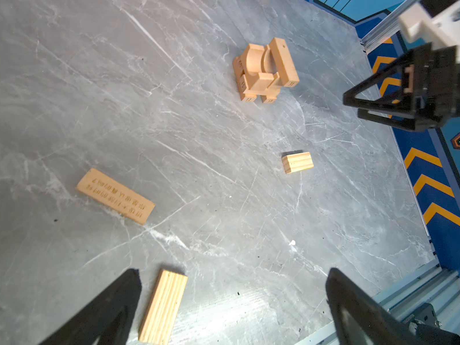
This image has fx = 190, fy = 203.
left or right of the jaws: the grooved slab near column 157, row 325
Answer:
left
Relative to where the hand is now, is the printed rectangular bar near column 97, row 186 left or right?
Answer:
left
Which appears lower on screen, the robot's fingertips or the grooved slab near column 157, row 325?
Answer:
The grooved slab near column 157, row 325
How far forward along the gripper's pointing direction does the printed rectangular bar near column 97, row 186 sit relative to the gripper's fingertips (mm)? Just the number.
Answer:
115
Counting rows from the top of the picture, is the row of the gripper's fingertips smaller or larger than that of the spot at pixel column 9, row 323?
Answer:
Smaller
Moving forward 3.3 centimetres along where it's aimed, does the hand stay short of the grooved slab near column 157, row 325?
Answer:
Yes
